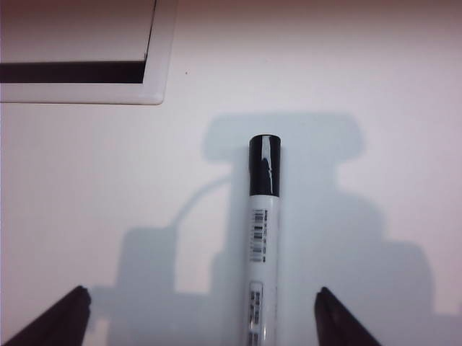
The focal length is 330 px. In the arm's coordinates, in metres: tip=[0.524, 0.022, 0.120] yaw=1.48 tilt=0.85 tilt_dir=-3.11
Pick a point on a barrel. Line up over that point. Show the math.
Barrel: pixel (260, 246)
Going straight down, the gripper lands at: (239, 288)
Error right in the picture ≈ 0.011 m
Error up in the picture ≈ 0.019 m
Picture right, in the arm's axes = (cos(yaw), sin(yaw)) = (cos(1.48), sin(1.48)) = (0.091, 0.996)
Picture up, in the arm's axes = (-sin(yaw), cos(yaw)) = (-0.996, 0.091)
Move = error right × picture right + error up × picture up = 0.011 × (0.091, 0.996) + 0.019 × (-0.996, 0.091) = (-0.018, 0.013) m
Goal = tip + move = (0.524, 0.022) + (-0.018, 0.013) = (0.506, 0.035) m
Length of the move = √((-0.018)² + 0.013²) = 0.022 m
Already lined up (within 0.02 m)? 0.022 ≥ 0.02, so no
